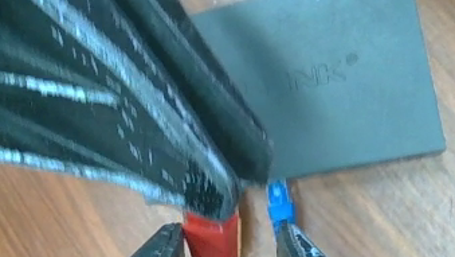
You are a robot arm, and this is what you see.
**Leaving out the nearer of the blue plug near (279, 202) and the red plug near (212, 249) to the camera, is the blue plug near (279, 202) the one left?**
Yes.

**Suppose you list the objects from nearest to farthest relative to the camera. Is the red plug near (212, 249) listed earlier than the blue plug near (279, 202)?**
Yes.

